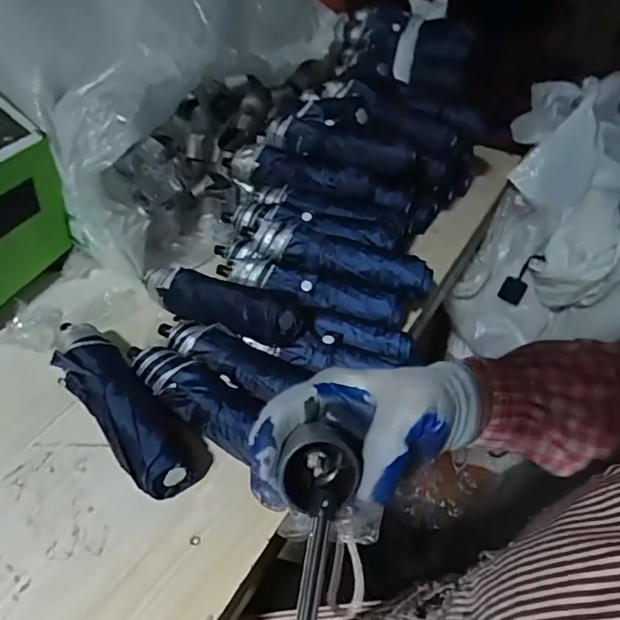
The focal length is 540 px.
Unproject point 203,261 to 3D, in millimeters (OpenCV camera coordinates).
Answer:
(-138, -63, 696)

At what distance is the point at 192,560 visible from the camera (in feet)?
1.351

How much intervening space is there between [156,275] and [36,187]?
0.154m

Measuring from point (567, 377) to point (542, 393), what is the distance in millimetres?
21

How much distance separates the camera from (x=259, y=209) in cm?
67.4

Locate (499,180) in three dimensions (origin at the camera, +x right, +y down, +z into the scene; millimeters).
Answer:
(356, -243, 1006)

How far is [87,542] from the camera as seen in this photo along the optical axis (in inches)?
16.32

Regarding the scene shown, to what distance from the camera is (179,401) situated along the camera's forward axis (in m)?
0.492

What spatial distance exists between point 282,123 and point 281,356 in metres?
0.327

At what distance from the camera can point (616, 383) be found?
1.151ft

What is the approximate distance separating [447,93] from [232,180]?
0.410 metres

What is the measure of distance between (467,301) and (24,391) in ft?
2.202

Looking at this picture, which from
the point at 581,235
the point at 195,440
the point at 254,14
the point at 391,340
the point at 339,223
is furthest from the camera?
the point at 581,235

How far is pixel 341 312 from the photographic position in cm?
60.4

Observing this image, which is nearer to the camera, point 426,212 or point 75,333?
point 75,333

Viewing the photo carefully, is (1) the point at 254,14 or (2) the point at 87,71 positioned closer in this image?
(2) the point at 87,71

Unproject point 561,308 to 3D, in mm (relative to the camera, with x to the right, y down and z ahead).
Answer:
(428, -2, 905)

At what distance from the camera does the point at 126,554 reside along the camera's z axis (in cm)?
40.9

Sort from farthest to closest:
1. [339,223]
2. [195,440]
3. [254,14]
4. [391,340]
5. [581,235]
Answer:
[581,235]
[254,14]
[339,223]
[391,340]
[195,440]

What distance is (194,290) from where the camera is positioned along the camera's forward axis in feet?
1.878

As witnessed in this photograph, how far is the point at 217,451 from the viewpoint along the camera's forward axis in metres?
0.480

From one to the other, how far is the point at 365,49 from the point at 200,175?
1.098ft

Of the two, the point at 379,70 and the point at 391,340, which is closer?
the point at 391,340
